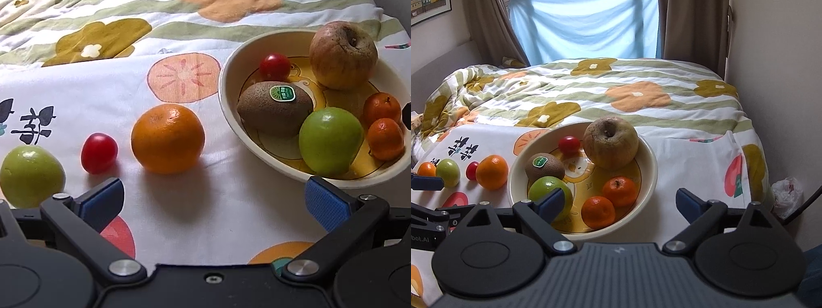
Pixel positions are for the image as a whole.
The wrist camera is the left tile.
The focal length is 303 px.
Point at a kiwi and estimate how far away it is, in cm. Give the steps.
Location: (274, 107)
Endpoints: (268, 134), (281, 81)
Apparent span = sqrt((281 - 268)**2 + (134 - 81)**2) = 55 px
True span ~ 4.6 cm
Distance from the camera = focal length * true span / apparent span = 303 * 4.6 / 55 = 25.3 cm
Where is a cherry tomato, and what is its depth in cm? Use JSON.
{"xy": [99, 153], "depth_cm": 23.4}
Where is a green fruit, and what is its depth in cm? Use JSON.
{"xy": [31, 176], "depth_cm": 19.1}
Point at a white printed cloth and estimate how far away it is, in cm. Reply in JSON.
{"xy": [57, 96], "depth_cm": 30.6}
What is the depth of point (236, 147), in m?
0.261
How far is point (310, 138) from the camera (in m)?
0.223
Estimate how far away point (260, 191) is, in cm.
23.2
